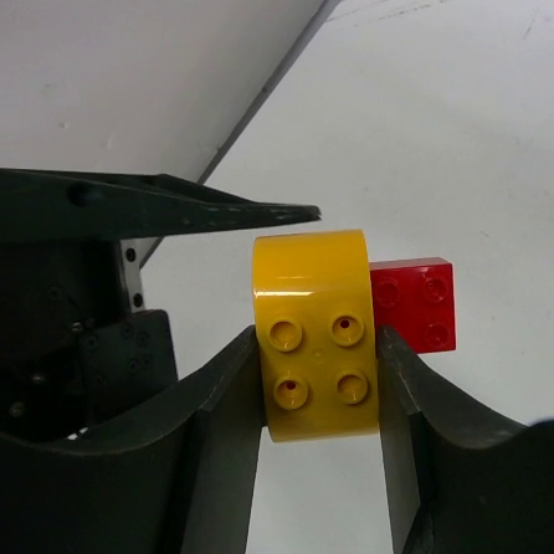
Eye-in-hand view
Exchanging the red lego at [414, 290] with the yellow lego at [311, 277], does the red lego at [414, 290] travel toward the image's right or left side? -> left
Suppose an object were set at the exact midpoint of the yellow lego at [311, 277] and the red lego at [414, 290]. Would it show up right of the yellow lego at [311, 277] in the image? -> yes
